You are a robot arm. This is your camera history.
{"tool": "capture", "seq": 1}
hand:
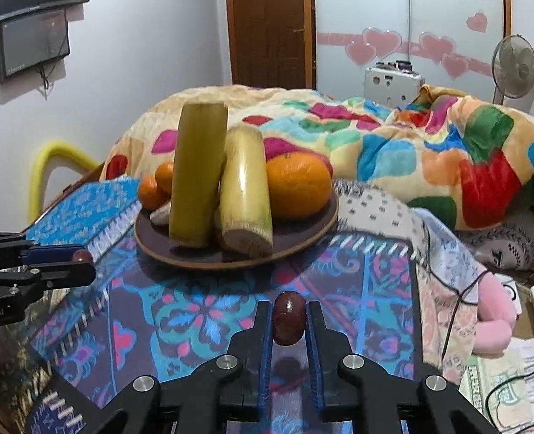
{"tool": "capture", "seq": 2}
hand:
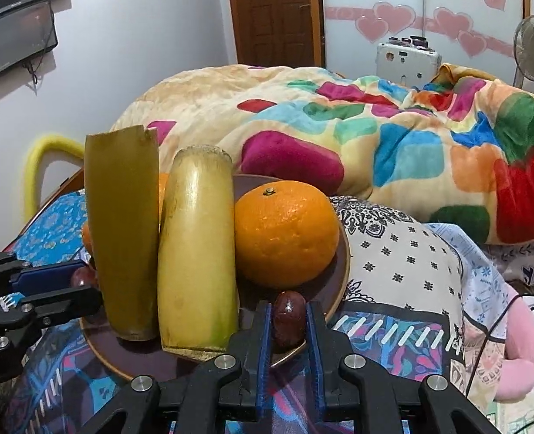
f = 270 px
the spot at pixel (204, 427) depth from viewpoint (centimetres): 4.8
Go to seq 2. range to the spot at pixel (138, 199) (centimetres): 10.5
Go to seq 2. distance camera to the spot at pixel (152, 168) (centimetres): 10.9
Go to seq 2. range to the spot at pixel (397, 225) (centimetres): 18.9
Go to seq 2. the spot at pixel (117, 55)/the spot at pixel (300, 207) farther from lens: spot at pixel (117, 55)
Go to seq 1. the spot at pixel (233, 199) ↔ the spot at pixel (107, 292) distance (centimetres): 13.2
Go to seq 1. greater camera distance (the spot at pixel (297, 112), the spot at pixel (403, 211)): spot at pixel (297, 112)
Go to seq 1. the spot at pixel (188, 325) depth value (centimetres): 16.2
